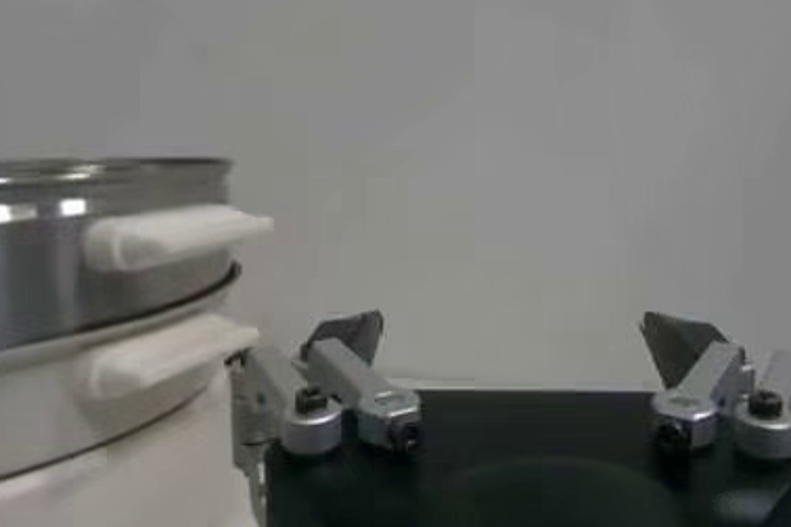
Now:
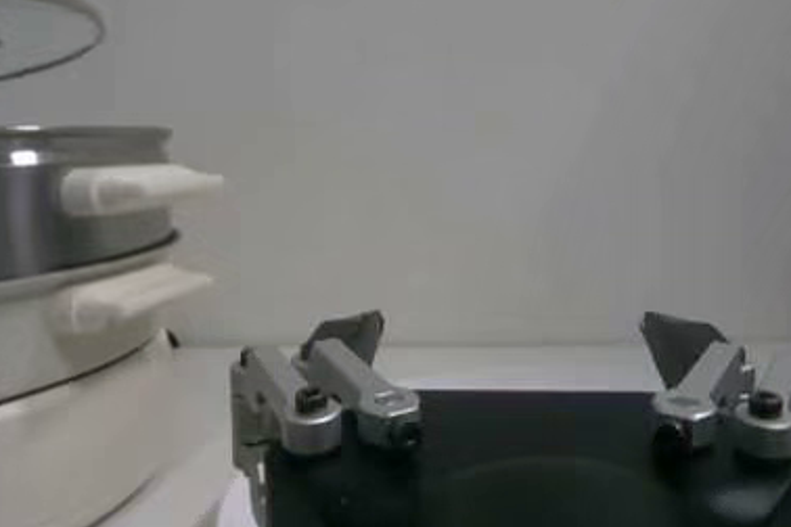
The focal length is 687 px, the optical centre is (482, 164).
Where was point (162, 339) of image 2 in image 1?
[218, 385]
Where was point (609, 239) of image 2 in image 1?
[728, 280]
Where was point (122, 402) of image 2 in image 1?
[163, 463]
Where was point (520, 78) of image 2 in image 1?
[625, 94]
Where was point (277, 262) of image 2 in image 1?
[364, 287]
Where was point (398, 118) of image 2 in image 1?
[490, 137]
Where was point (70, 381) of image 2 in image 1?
[100, 446]
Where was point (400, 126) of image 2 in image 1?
[492, 147]
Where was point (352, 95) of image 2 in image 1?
[441, 112]
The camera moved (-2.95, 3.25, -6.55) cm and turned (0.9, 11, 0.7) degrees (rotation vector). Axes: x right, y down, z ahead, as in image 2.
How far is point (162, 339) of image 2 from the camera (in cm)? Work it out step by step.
Same point in image 1: (218, 385)
Lens distortion: small
With the camera's turn undone = (218, 385) rotated by (-0.9, -11, -0.7) degrees = (54, 424)
Disparity in x = 54 − 162 = -108 px
Pixels from centre = 54 − 482 = -428 px
Depth = (focal length × move right − pixels from centre × move ahead) / disparity = (687 × (-2.95) − (-428) × (-6.55)) / (-108) = (-2026.65 − 2803.4) / (-108) = -4830.05 / (-108) = 44.7 cm
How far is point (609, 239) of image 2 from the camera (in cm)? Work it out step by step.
Same point in image 1: (728, 280)
Lens distortion: small
With the camera's turn undone = (728, 280) rotated by (-0.9, -11, -0.7) degrees = (589, 283)
Disparity in y = 283 − 239 = 44 px
Pixels from centre = 283 − 164 = 119 px
Depth = (focal length × move down − pixels from centre × move ahead) / disparity = (687 × 3.25 − 119 × (-6.55)) / 44 = (2232.75 − (-779.45)) / 44 = 3012.2 / 44 = 68.5 cm
